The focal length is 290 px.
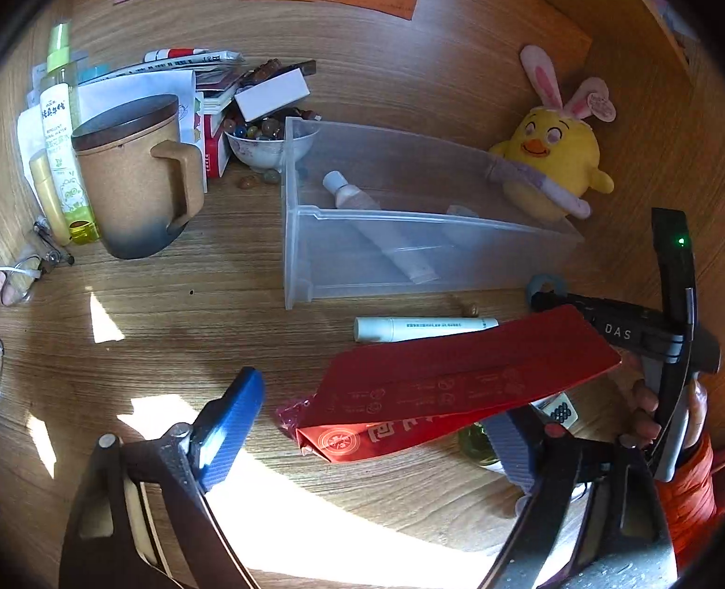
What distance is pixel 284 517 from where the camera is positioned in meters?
0.104

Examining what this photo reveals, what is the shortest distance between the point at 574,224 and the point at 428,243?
38.2 cm

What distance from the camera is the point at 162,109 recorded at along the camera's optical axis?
0.398 ft

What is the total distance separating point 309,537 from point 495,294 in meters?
0.231

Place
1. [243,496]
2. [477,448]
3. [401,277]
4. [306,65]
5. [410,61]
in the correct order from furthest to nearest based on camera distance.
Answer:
[410,61] > [306,65] > [401,277] > [477,448] > [243,496]

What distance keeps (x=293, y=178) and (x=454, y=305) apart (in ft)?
0.493

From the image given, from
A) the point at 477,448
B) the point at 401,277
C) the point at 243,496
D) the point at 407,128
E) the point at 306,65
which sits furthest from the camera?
the point at 407,128

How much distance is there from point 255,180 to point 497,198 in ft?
0.933

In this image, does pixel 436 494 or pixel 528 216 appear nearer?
pixel 436 494

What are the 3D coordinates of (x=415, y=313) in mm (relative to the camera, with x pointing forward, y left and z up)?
(204, -38, -14)

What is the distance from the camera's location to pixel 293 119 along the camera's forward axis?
22.3 centimetres

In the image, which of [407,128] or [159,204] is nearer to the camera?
[159,204]

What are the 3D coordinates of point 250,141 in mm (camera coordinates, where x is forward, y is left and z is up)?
(234, 108, 147)

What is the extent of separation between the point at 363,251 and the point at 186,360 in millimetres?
125

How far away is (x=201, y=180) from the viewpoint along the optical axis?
0.509 ft

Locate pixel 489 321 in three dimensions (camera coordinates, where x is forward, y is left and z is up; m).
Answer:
(0.195, -0.092, -0.020)

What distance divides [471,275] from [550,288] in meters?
0.096

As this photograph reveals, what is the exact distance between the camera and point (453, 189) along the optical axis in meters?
0.327

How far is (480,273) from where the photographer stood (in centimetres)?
21.4

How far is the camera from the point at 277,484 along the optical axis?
11.5 cm

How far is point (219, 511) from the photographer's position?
3.84 inches

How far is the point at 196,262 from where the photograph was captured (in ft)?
0.633

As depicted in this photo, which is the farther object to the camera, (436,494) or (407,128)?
(407,128)
